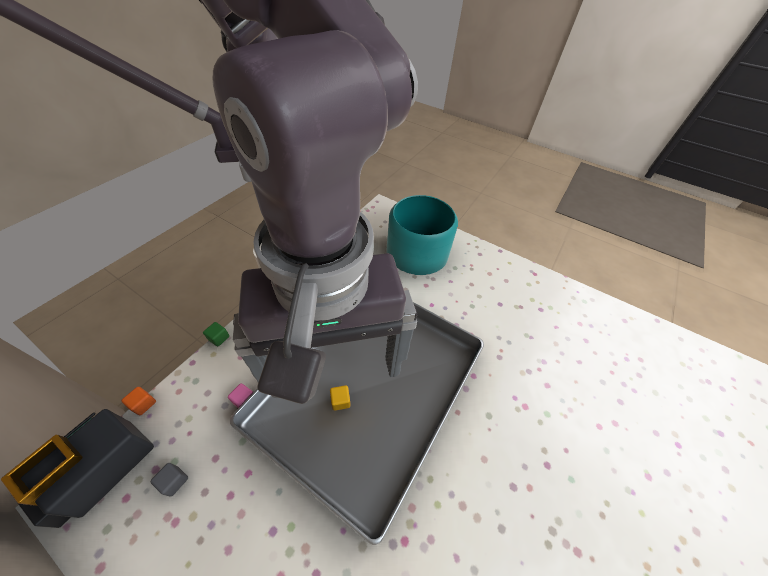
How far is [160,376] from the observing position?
1.332m

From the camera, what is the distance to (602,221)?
6.846 ft

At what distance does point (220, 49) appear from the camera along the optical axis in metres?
2.322

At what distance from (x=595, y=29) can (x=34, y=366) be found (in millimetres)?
3143

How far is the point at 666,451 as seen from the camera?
38.8 centimetres

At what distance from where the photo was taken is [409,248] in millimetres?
502

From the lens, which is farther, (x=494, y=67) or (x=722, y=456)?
(x=494, y=67)

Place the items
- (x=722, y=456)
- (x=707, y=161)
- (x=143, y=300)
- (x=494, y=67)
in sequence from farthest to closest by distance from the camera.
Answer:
(x=494, y=67) > (x=707, y=161) > (x=143, y=300) > (x=722, y=456)

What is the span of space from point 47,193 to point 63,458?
238.5 centimetres

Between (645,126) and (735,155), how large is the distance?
0.534 metres

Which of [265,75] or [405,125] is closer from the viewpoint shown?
[265,75]

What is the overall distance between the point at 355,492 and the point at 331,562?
60mm

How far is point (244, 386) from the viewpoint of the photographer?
39.1 centimetres

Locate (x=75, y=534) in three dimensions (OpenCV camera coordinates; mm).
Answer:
(-297, 237, 315)

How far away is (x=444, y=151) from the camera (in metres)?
2.556

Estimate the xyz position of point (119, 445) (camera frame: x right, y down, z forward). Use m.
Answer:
(-0.259, 0.154, 0.321)

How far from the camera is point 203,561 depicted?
30.7 cm

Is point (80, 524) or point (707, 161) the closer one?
point (80, 524)

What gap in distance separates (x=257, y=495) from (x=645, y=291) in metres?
2.084

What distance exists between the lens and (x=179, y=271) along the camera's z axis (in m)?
1.679

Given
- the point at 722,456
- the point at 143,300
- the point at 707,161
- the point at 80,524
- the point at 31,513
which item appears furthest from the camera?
the point at 707,161

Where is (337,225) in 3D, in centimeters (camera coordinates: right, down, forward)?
(-2.4, -3.2, 17.0)

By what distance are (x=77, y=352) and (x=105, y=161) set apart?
134.2cm
